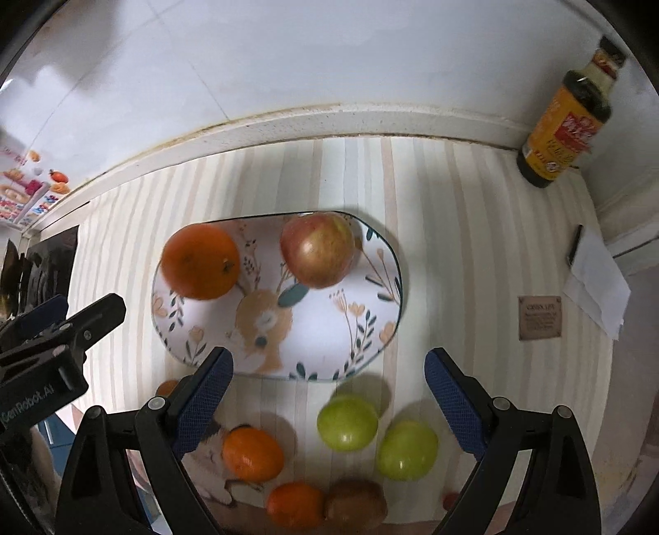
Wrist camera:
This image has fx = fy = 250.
Please tell me the depth of point (291, 254) as seen from the camera. Roughly is fine.
Answer:
Approx. 20 centimeters.
Please tell me the depth of point (339, 433) as seen from the camera. Roughly is fine.
Answer:
Approx. 17 centimeters.
Please tell me the depth of point (492, 247) as seen from the camera. Roughly is fine.
Answer:
Approx. 23 centimeters.
Please tell me the depth of point (312, 474) as seen from the camera. Roughly is fine.
Answer:
Approx. 21 centimeters.
Please tell me the depth of point (280, 196) as seen from the camera. Roughly is fine.
Answer:
Approx. 28 centimeters.
Please tell me the depth of point (439, 207) as seen from the camera. Roughly is fine.
Answer:
Approx. 25 centimeters.
What is the distance between the camera and point (145, 259)? Roughly is fine.
Answer:
Approx. 30 centimeters.
Point (312, 474) to point (291, 254), how far? Roughly is fine.
Answer:
Approx. 23 centimeters.
